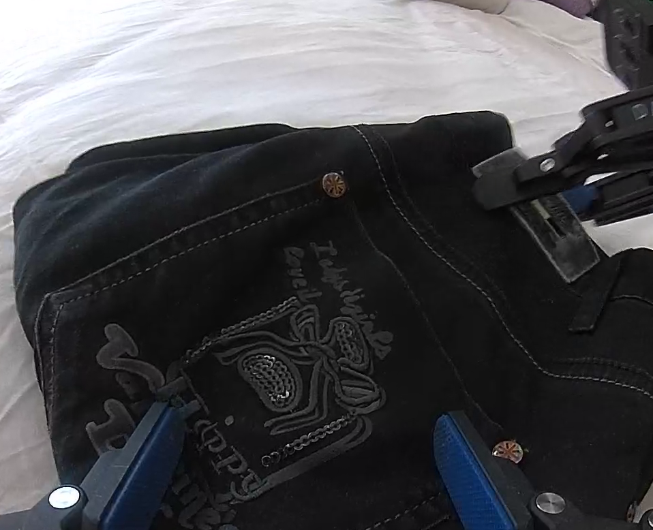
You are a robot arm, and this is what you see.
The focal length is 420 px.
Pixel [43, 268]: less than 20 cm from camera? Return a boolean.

true

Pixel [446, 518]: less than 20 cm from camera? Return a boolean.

true

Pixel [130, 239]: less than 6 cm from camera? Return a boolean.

false

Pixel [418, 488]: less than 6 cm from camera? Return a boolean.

false

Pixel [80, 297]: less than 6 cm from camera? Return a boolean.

false

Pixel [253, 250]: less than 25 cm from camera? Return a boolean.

true

